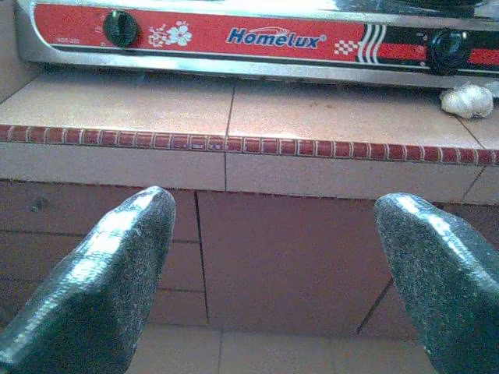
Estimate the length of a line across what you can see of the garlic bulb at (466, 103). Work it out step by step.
Actual size ≈ 4.1 cm
Edge pixels: (465, 85), (468, 119)
Size in the image = sqrt((468 - 465)^2 + (119 - 85)^2) = 34 px
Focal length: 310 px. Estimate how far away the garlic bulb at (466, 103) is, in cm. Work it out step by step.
Depth = focal length * actual size / size in the image = 310 * 4.1 / 34 = 37.4 cm
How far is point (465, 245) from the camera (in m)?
0.07
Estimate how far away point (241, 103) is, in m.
0.39
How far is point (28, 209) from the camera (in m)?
0.50
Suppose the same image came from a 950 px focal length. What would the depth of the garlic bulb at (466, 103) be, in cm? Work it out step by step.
Depth = focal length * actual size / size in the image = 950 * 4.1 / 34 = 114.6 cm
